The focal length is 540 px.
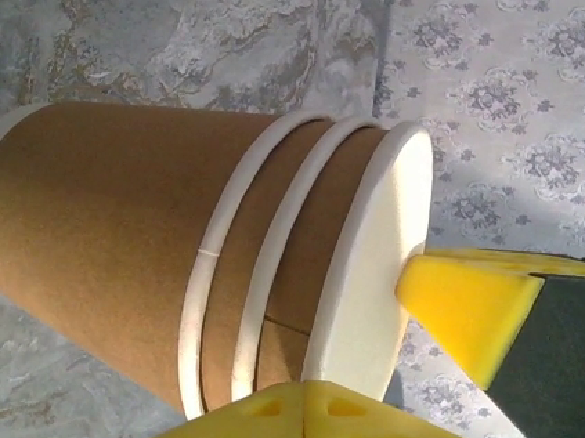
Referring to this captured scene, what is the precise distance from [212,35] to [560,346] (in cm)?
21.5

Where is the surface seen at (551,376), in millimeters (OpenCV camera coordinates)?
(71, 43, 148)

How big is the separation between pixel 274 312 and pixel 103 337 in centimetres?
4.8

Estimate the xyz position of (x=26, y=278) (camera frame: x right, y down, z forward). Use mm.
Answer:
(-68, 15, 139)

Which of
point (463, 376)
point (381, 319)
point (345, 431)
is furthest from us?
point (463, 376)

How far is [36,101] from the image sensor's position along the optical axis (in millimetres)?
194

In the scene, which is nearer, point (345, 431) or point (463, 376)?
point (345, 431)

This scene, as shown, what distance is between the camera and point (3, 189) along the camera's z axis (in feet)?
0.471

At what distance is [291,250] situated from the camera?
104 millimetres

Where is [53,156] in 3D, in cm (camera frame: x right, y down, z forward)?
(-6.2, -1.6, 13.9)

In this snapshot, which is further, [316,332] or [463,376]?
[463,376]

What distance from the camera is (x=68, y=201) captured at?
129 mm

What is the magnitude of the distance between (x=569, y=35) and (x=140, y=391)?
0.475m

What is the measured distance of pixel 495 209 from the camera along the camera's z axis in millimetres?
564

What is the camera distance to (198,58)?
27.0 centimetres

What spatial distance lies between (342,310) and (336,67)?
340 mm

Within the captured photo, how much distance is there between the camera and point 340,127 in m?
0.115

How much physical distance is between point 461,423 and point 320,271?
61.2cm

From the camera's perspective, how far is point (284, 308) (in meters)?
0.102

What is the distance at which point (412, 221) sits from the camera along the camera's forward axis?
6.18 inches

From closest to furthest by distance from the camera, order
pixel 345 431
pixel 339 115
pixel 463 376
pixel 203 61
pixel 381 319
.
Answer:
pixel 345 431 < pixel 381 319 < pixel 203 61 < pixel 339 115 < pixel 463 376

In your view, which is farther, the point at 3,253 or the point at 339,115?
the point at 339,115

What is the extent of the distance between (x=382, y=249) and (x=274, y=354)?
0.155 feet
